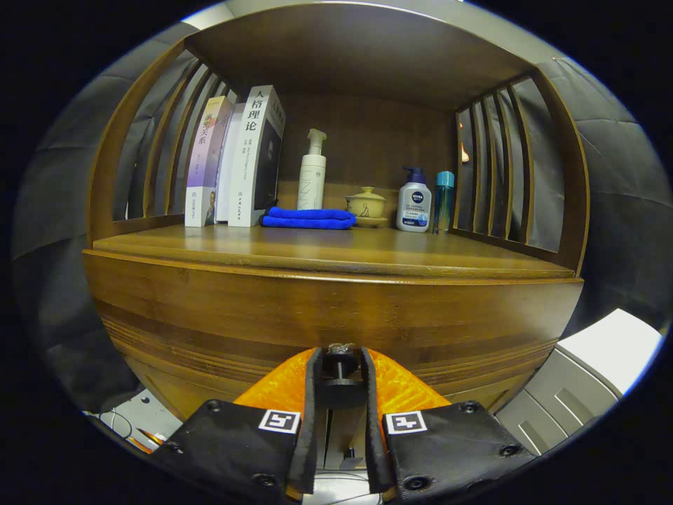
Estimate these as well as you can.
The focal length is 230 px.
Depth comparison between the drawer knob at [341, 359] and the lotion bottle at [414, 201]: which is farther?

lotion bottle

Depth comparison between the lidded cup at [366, 203] and the folded blue cloth at [308, 218]: which is farther?

lidded cup

Depth comparison between the teal bottle at [444, 200] and the spot at pixel [336, 281]: which is farther?

teal bottle at [444, 200]

